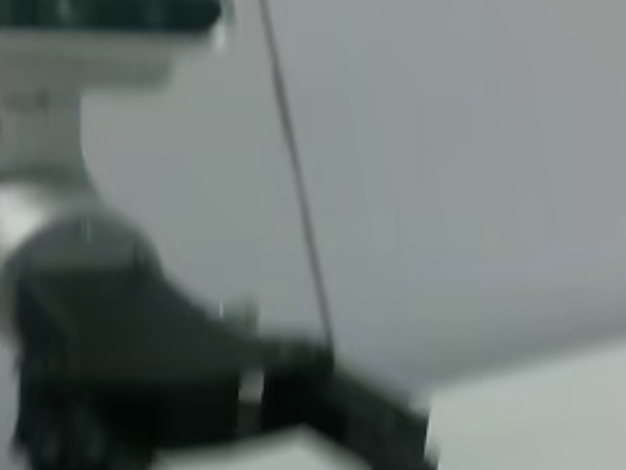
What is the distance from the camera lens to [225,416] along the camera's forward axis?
43.3cm

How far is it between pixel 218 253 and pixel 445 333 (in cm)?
16.2

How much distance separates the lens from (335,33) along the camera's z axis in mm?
887

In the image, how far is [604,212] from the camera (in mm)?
924

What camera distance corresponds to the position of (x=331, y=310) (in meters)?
0.925

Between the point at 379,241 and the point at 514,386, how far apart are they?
0.146 metres

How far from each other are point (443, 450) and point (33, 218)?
1.096 feet

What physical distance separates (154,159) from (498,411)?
0.275 m

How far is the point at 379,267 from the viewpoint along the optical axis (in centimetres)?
92.1

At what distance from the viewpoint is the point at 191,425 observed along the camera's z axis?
430mm

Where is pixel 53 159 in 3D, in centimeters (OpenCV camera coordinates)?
(-9.5, -2.8, 50.9)

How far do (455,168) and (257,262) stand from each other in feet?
0.460

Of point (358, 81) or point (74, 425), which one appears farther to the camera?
point (358, 81)

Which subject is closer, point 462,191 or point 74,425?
point 74,425

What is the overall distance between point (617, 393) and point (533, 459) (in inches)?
3.93

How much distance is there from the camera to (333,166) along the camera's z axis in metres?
0.904

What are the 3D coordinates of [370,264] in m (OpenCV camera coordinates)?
(0.038, 0.020, 0.920)

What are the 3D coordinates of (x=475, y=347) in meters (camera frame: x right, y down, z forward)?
(0.109, 0.076, 0.938)

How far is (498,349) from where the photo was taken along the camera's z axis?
0.940 meters

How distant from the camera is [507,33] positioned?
896mm

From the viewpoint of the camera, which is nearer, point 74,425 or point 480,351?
point 74,425
